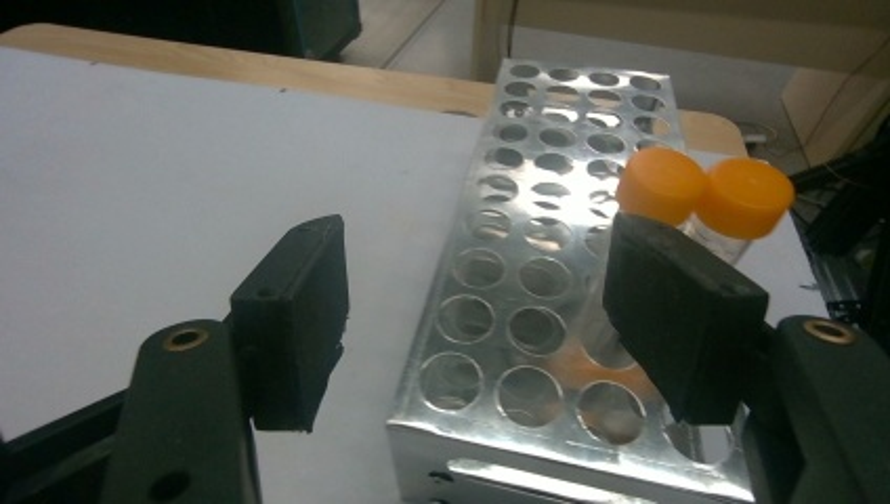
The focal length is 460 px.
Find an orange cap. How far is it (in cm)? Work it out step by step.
Location: (662, 177)
Opposite edges: (623, 172), (697, 196)
Span in pixels = √((697 - 623)² + (196 - 172)²) = 78 px
Real span ≈ 1.9 cm
Distance = focal length · real span / span in pixels = 460 · 1.9 / 78 = 11.2 cm
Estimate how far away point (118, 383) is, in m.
0.21
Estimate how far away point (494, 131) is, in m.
0.23
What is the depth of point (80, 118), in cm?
36.7
